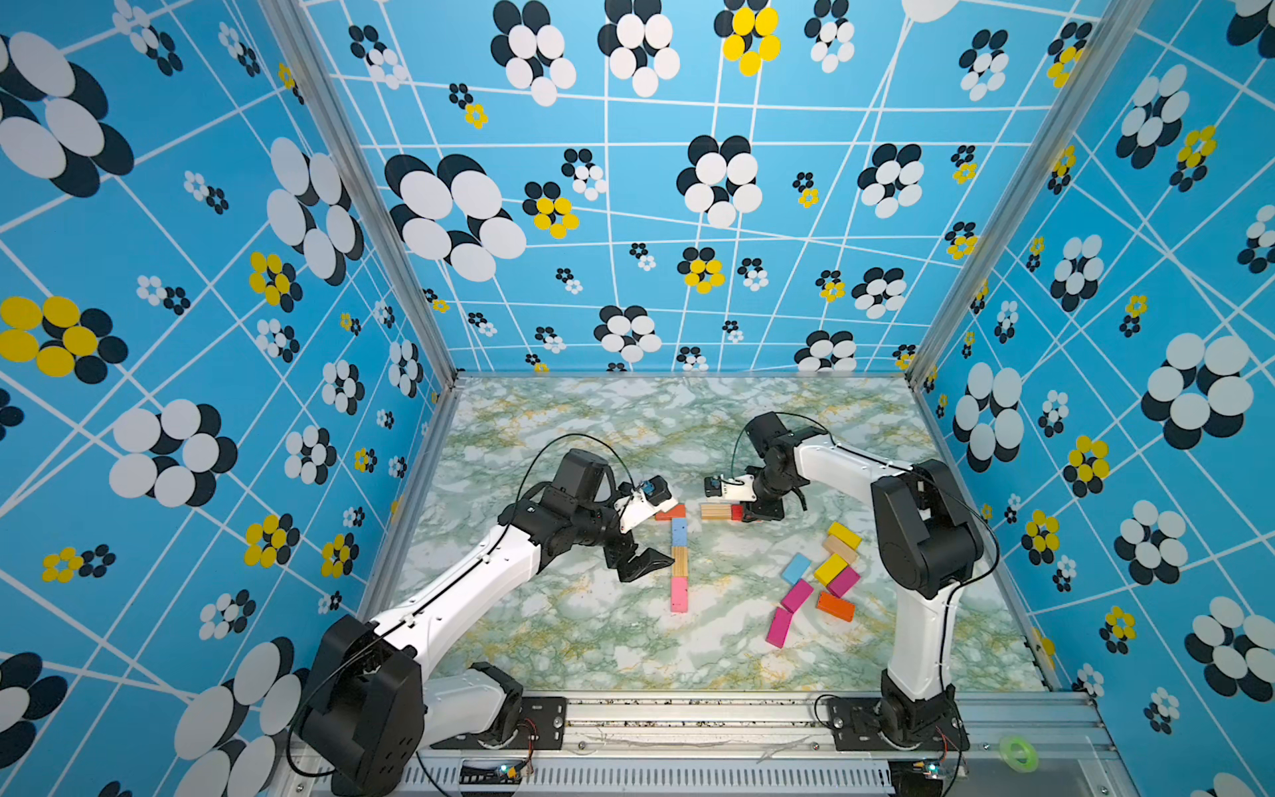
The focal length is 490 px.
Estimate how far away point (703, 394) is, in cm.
119.4
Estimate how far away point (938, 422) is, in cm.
118.3
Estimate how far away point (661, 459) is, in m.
1.073
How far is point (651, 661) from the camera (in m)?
0.813
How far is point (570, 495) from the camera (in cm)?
63.7
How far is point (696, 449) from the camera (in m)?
1.086
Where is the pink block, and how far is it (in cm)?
(679, 586), 88.5 cm
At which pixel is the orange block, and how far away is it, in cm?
(825, 601), 87.9 cm
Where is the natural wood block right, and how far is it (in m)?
(833, 545), 0.933 m
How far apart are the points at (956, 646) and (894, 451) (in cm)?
40.2
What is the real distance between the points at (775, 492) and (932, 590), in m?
0.330
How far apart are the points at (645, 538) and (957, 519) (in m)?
0.555
